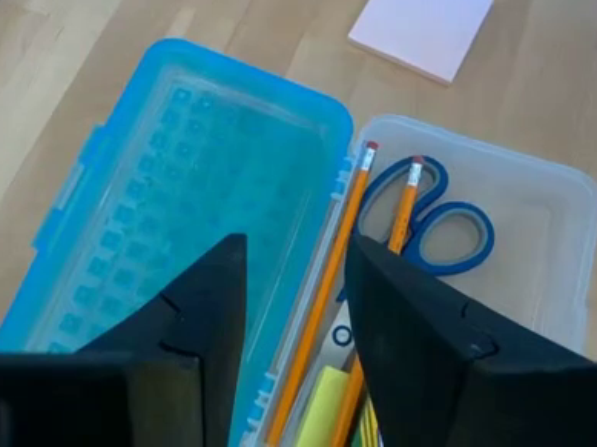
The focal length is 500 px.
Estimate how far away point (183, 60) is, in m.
0.31
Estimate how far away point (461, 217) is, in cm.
29.5
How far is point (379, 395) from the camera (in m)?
0.09
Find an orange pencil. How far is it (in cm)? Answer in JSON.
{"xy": [298, 364], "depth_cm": 26.8}
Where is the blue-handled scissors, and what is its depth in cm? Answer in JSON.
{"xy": [427, 218], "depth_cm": 29.0}
